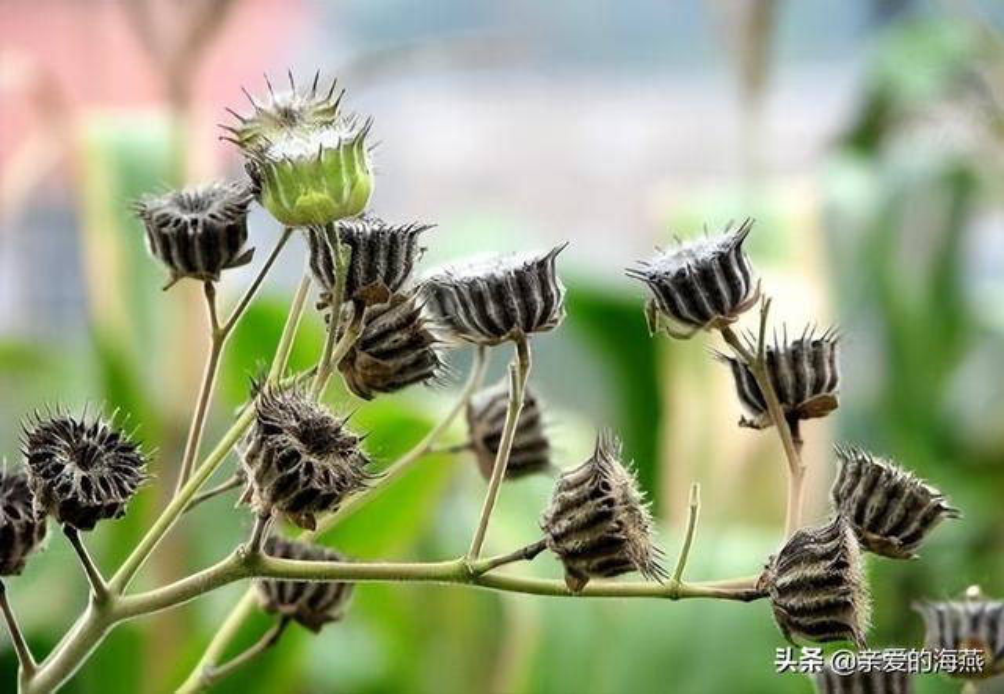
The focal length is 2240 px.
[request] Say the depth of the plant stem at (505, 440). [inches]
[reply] ~12.9 in.
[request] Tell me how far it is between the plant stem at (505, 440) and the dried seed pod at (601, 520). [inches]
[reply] ~0.9 in.
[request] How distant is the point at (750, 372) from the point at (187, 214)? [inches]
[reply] ~3.5 in.
